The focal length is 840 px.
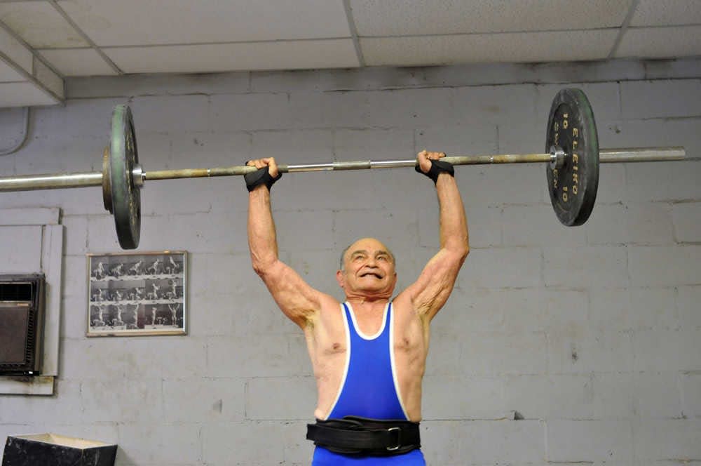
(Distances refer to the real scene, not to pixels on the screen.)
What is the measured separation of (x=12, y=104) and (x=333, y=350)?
2.33 metres

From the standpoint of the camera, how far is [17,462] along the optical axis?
137 inches

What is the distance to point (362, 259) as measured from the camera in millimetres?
2736

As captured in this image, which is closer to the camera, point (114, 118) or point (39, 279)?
point (114, 118)

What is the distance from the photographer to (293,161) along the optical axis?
3.87 metres

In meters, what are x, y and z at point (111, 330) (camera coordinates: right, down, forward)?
(-1.07, 0.44, 3.78)

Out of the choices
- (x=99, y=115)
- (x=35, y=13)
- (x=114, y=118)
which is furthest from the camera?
(x=99, y=115)

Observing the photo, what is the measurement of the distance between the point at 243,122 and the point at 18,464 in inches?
69.6

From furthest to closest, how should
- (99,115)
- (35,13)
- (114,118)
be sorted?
(99,115) → (35,13) → (114,118)

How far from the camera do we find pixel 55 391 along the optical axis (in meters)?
3.76

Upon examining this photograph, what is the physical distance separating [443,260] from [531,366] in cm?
120

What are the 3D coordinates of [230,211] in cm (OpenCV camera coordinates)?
(-55, -10, 384)

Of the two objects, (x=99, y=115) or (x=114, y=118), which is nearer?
(x=114, y=118)

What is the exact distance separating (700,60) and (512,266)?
1298 millimetres

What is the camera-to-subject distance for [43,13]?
332cm

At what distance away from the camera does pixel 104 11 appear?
3.32 metres

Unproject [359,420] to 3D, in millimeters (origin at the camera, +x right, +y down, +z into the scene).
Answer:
(25, 542, 2439)

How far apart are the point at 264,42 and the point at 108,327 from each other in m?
1.45

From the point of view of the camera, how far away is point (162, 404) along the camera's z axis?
3723 millimetres

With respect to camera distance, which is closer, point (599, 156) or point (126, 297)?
point (599, 156)

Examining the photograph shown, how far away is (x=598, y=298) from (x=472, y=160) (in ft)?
4.42

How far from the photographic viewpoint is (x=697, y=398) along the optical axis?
3592 mm

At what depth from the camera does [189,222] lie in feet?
12.6
